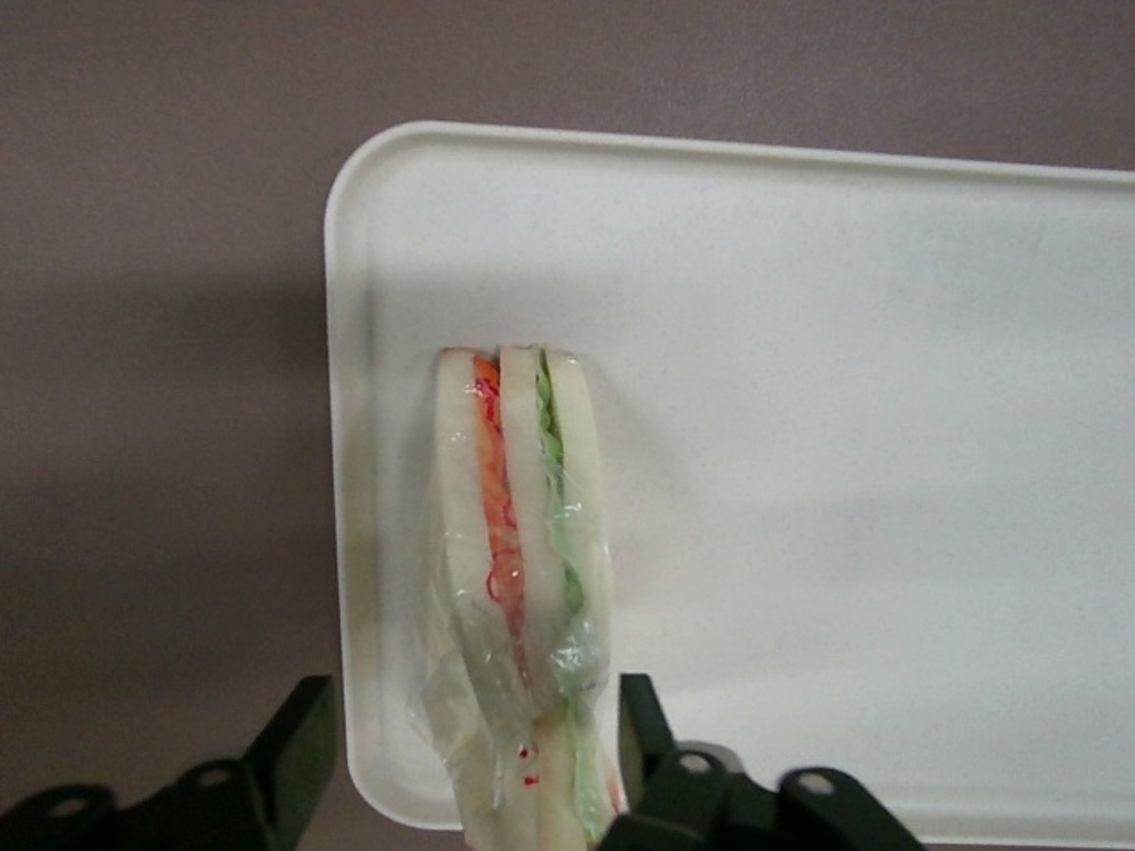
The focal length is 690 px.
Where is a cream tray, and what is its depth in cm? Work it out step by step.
Pixel: (852, 445)
Opposite edges: (723, 743), (740, 145)
Apparent span = sqrt((740 - 723)**2 + (743 - 145)**2) = 598 px
True span ~ 22.9 cm
Distance from the camera = focal length * true span / apparent span = 690 * 22.9 / 598 = 26.4 cm
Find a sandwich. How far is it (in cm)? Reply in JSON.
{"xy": [522, 530], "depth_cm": 19.4}
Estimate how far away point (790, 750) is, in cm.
28.6
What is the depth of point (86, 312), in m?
0.23
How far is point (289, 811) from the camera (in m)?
0.12
